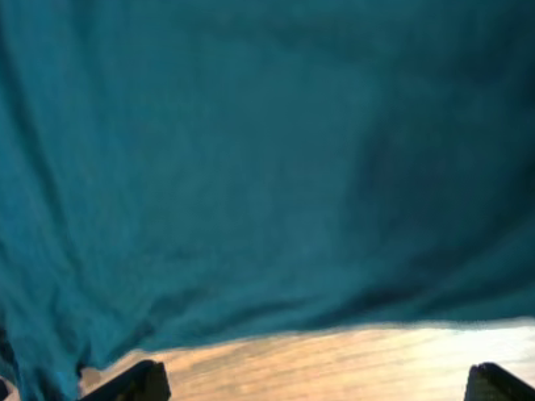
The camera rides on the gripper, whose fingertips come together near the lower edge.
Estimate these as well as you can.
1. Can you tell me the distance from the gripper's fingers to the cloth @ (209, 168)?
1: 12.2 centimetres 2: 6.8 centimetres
1
